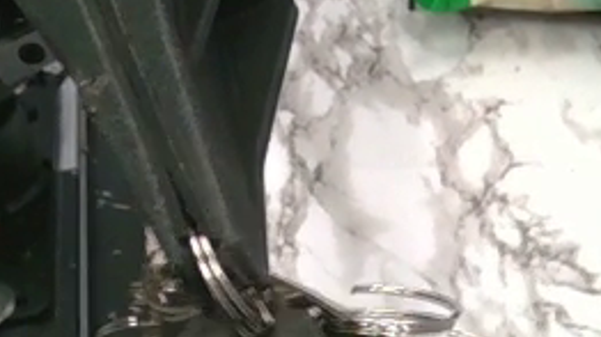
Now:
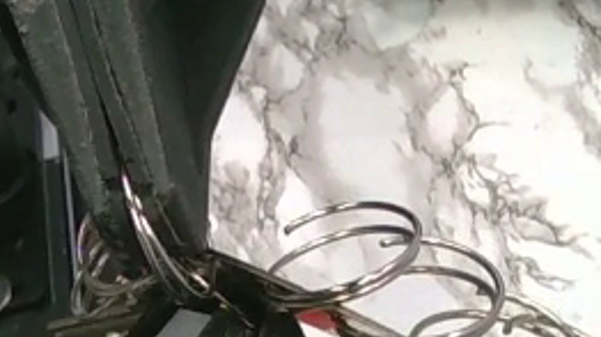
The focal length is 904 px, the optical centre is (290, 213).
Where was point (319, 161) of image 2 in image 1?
[344, 191]
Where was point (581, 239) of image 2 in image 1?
out of view
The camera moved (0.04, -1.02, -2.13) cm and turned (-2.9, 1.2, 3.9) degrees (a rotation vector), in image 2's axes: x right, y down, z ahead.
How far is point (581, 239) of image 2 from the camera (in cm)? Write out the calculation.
Match in image 1: out of view, so can't triangulate
Depth by eye ≈ 47.8 cm
